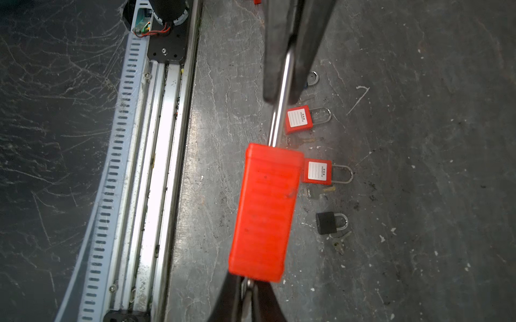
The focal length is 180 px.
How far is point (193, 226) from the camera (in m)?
0.31
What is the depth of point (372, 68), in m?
0.35
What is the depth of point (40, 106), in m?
0.34
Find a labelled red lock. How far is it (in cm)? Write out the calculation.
Pixel: (318, 168)
Opposite edges: (326, 184), (329, 160)
Size in pixels = sqrt((329 - 326)^2 + (184 - 160)^2) = 24 px
True size: about 3.8 cm
Depth = focal length * true size / size in pixels = 180 * 3.8 / 24 = 28.5 cm
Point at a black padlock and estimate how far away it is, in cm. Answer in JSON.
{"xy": [325, 218], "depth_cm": 30.3}
